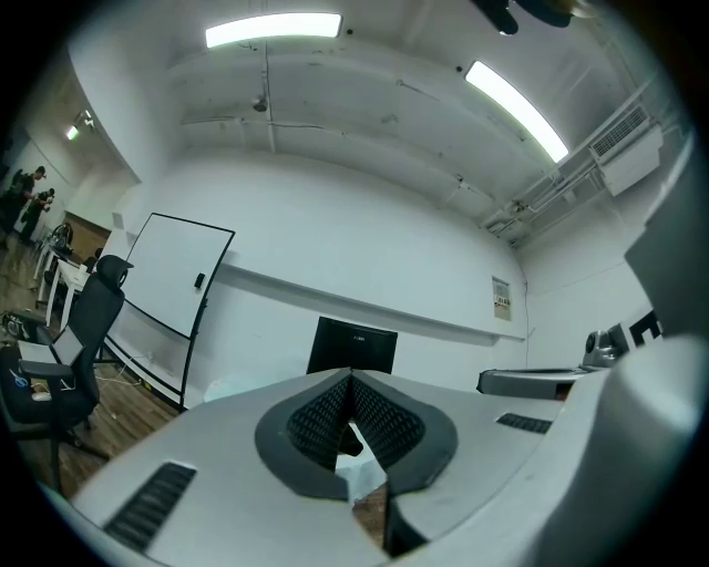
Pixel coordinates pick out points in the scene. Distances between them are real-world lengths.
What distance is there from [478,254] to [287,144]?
2.757m

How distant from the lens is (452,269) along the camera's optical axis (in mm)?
1677

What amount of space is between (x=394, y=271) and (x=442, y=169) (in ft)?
4.349

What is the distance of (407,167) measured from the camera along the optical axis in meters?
1.645

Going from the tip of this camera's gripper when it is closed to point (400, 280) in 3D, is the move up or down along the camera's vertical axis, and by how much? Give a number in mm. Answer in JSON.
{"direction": "up", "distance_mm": 88}

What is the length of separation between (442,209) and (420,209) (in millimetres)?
394

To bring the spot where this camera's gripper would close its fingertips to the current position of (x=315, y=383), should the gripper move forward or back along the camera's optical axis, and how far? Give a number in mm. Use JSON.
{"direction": "back", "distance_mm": 26}

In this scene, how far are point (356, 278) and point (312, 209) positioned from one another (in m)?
0.796

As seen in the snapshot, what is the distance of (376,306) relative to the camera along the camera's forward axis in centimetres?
139.9

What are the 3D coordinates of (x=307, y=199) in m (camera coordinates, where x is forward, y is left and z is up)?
(1.530, 0.467, 0.848)

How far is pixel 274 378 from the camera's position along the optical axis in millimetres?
1158

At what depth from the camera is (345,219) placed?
1549mm

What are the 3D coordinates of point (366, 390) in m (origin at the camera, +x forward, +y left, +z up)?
(0.087, -0.007, -0.062)

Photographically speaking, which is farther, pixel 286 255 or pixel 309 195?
pixel 309 195

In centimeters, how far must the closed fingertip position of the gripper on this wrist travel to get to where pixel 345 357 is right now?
68.9

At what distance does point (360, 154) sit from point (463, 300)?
198.7cm

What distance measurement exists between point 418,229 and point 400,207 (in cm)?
32.8

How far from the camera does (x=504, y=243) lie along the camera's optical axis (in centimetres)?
215.9

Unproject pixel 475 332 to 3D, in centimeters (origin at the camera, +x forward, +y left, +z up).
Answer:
(167.8, -143.6, -57.2)

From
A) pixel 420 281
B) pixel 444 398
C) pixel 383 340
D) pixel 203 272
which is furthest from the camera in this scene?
pixel 420 281

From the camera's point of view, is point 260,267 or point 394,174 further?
point 394,174

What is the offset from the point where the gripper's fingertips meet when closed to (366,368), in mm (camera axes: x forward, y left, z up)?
(627, -48, -342)

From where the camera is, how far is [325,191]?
1.608 m

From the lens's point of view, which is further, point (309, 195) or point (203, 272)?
point (309, 195)

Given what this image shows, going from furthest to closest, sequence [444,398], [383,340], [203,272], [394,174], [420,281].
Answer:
[394,174], [420,281], [203,272], [383,340], [444,398]

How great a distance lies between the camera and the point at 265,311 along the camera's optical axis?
51.22 inches

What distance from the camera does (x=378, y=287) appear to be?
1.421 m
